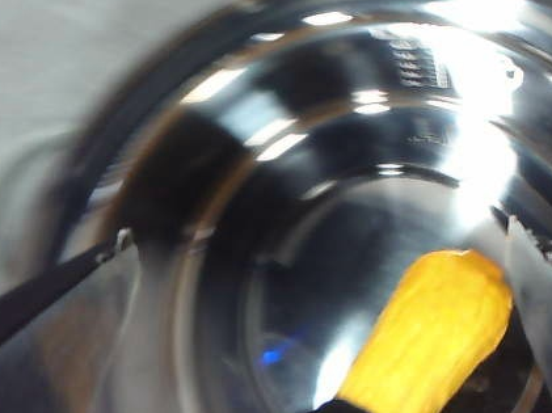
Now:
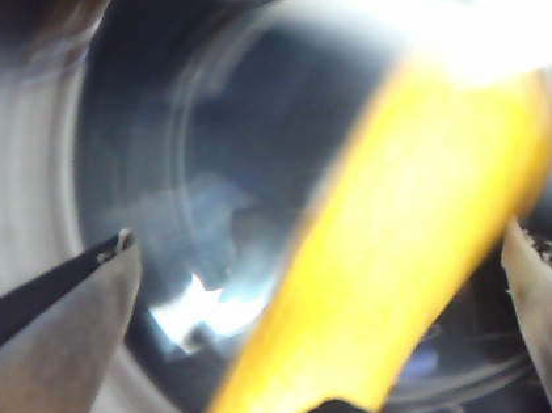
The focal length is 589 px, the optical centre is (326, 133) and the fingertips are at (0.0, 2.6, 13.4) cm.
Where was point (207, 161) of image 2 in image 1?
[275, 322]
